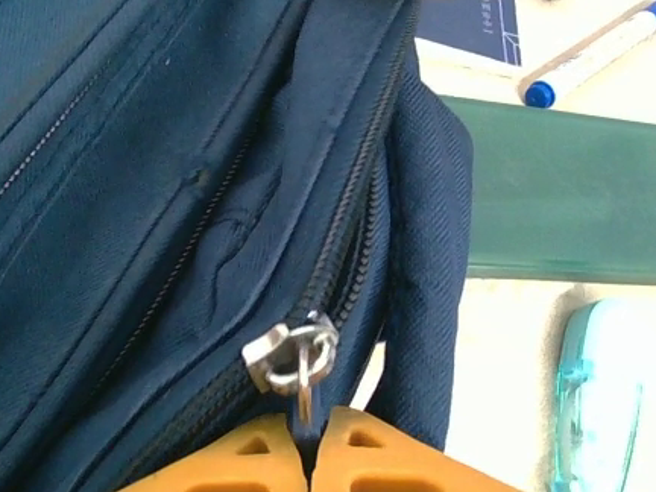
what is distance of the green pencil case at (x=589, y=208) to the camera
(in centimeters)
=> 24 centimeters
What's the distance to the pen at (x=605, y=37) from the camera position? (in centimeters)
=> 30 centimeters
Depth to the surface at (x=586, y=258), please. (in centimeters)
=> 24 centimeters
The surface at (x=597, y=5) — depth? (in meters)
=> 0.32 meters
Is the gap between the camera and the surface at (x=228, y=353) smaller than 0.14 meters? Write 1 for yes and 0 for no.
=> 1
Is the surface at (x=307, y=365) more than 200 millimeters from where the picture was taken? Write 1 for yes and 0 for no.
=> 0
